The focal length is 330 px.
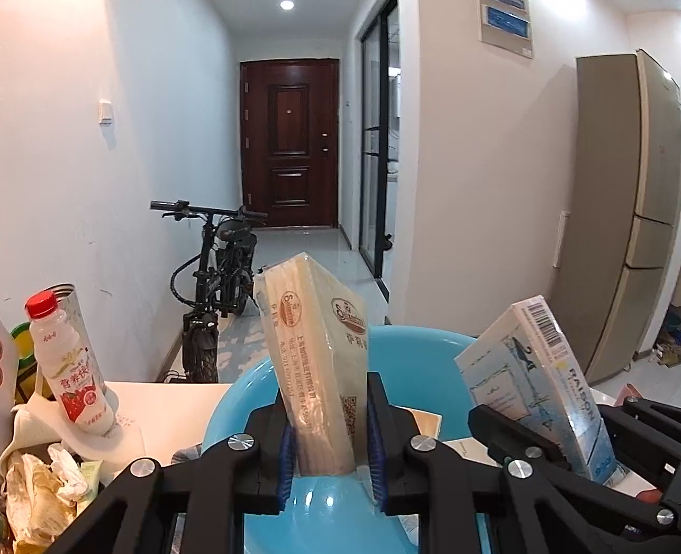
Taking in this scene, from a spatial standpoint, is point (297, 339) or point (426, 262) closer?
point (297, 339)

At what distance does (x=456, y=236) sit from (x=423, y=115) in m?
0.584

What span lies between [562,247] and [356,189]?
6.744 ft

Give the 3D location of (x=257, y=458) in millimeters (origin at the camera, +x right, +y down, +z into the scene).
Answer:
(-20, 45, 70)

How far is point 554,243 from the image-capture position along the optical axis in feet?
5.094

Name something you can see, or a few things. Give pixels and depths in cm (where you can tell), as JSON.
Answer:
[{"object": "blue plastic basin", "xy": [329, 553], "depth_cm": 20.2}, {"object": "bicycle", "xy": [212, 283]}, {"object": "strawberry milk bottle", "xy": [70, 362], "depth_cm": 25.4}, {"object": "beige Saizeriya napkin pack", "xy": [318, 357], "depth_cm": 9.2}]

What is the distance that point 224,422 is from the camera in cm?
20.6

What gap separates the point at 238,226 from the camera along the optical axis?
5.310ft

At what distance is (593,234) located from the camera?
51.05 inches

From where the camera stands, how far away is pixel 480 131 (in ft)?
4.244

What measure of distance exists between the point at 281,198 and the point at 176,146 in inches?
86.86

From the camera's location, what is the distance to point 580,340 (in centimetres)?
140.1

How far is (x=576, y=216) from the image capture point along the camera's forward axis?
4.630ft

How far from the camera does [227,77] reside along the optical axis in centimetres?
269.6

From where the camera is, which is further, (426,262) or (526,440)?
(426,262)

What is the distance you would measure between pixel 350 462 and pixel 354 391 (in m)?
0.023

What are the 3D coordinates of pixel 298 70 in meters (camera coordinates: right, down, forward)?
(-0.462, -2.441, 3.258)
